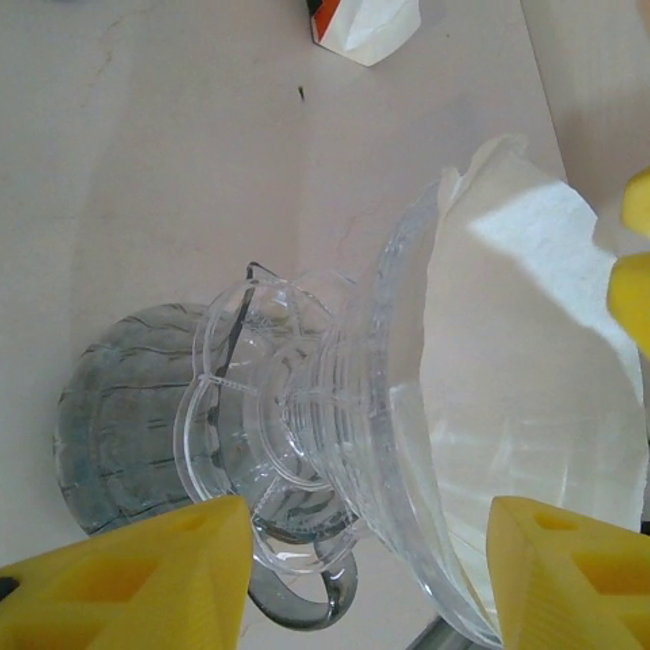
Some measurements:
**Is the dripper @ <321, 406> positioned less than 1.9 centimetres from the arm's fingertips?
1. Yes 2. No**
2

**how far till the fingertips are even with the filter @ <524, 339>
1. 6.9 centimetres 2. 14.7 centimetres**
1

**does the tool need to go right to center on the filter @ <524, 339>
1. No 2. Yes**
2

